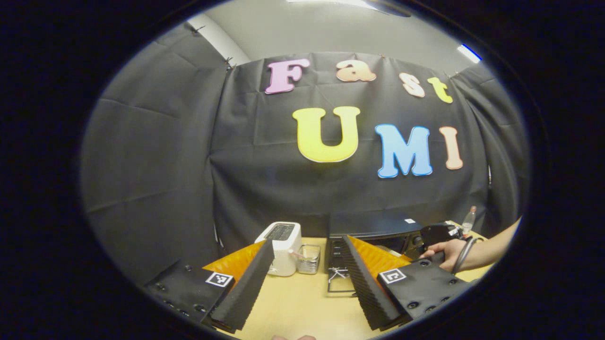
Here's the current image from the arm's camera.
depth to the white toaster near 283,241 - 17.9 in
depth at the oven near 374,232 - 16.5 in
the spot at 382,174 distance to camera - 27.1 in
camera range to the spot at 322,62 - 28.4 in
